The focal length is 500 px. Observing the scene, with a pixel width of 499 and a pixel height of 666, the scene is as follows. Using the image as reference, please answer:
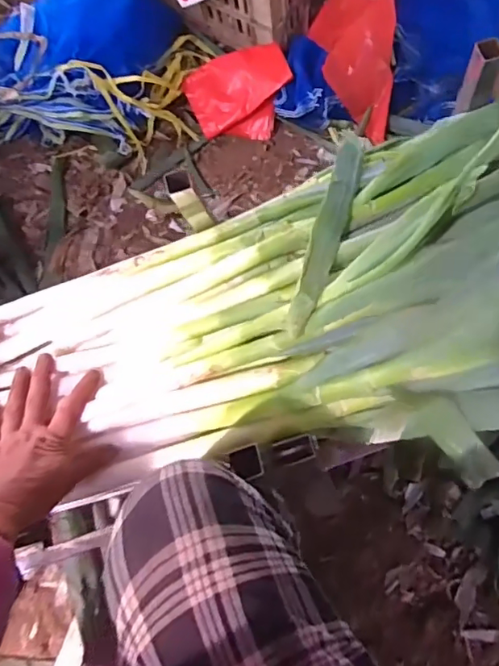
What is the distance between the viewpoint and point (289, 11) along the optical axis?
37.20 inches

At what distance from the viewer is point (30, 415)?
59.2 cm

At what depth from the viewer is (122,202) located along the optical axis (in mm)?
1014

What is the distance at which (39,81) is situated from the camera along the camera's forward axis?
948 mm

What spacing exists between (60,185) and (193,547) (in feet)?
2.722

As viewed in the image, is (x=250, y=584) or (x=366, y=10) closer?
(x=250, y=584)

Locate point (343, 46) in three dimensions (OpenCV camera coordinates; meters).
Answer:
(0.174, -0.543, 0.844)

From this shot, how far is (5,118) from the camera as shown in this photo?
1.039 meters

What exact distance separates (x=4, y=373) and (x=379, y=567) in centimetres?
60.2

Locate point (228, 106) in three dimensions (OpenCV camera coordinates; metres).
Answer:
(-0.042, -0.464, 0.969)

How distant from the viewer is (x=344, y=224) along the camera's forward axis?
0.494m

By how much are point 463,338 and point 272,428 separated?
218mm

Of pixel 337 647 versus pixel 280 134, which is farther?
pixel 280 134

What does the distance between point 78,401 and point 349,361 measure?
291 millimetres

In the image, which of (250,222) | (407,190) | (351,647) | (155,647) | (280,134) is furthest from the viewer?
(280,134)

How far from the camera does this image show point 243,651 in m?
0.359

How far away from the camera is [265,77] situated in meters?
0.944

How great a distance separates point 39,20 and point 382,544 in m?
1.194

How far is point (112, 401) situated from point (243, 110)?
0.650 metres

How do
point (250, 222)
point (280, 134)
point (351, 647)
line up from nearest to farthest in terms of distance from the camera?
1. point (351, 647)
2. point (250, 222)
3. point (280, 134)

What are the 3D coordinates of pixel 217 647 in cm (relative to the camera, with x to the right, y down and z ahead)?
(-1.3, 18.0, 35.6)

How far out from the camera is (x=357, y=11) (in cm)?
84.1

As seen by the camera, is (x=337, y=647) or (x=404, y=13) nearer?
(x=337, y=647)
